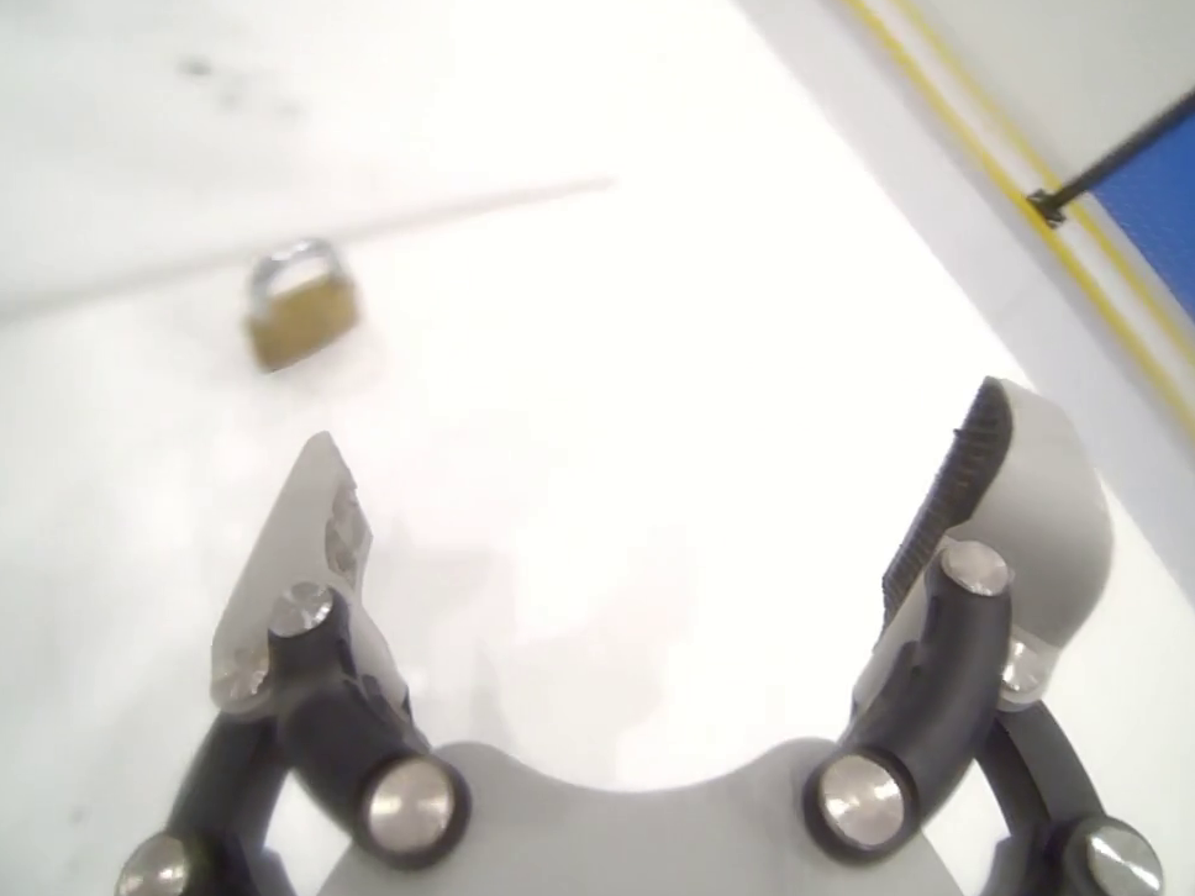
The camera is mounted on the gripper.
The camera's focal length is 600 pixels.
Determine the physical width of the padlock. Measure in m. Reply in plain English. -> The true width of the padlock is 0.040 m.
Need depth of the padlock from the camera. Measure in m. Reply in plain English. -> The range from the camera to the padlock is 0.220 m.
